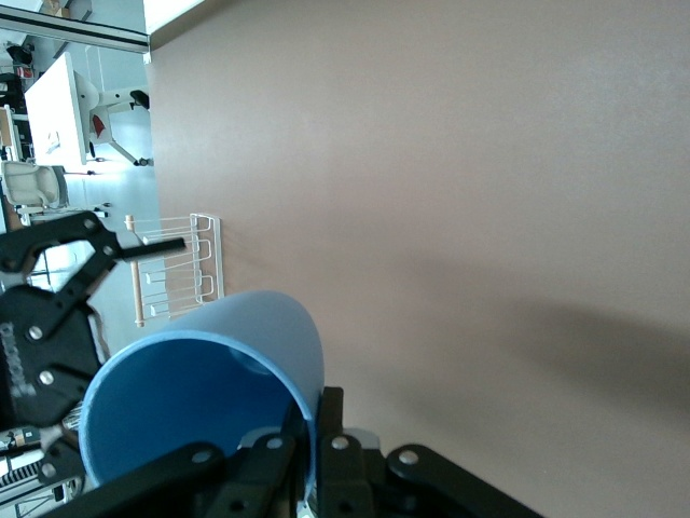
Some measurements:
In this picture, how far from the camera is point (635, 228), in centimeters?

35.4 cm.

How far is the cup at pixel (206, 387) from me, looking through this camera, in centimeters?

20.1 cm.

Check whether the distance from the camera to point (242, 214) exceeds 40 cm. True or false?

True.

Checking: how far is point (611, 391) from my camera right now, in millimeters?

388 mm.

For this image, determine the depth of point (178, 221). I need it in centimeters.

110.2 cm.

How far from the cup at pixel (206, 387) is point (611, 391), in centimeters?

37.3 cm.

